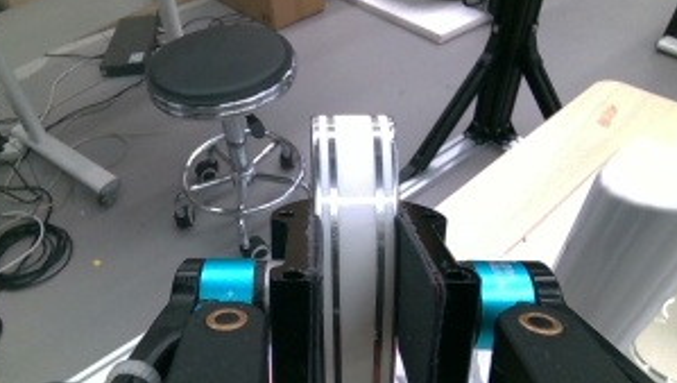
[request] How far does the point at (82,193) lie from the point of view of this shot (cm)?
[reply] 137.5
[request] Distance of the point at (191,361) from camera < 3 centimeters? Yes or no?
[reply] no
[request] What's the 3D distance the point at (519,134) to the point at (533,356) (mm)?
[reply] 1597
